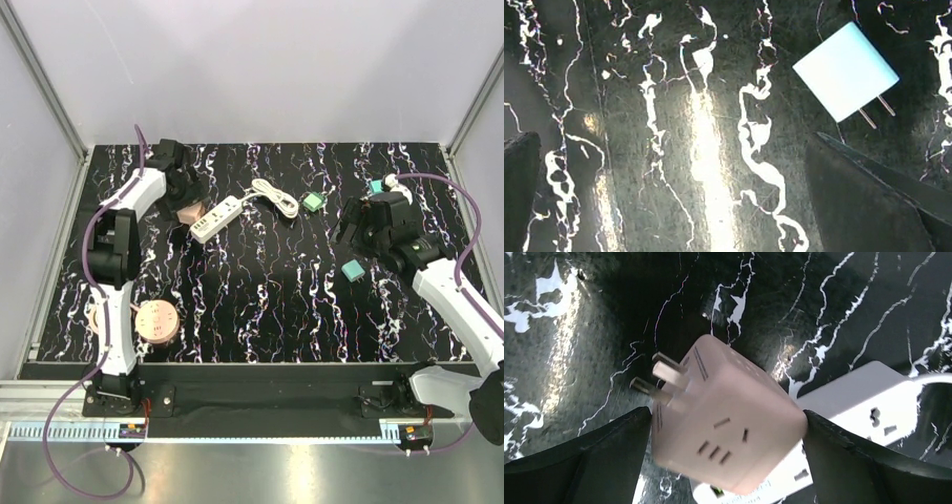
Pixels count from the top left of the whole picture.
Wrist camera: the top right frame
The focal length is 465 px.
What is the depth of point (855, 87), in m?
0.257
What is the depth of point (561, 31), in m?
0.366
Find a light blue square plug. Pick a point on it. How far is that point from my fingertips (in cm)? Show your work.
Where the fingertips would meet: at (669, 144), depth ≈ 14.9 cm
Light blue square plug: at (846, 70), depth ≈ 25.8 cm
Forward = object depth - fingertip depth = 25.8 - 14.9 = 10.9 cm
Right of the fingertips ≈ 9.7 cm
Down from the fingertips ≈ -2.7 cm
Distance = sqrt(forward^2 + right^2 + down^2) = sqrt(10.9^2 + 9.7^2 + (-2.7)^2) = 14.8 cm
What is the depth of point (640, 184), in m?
0.350
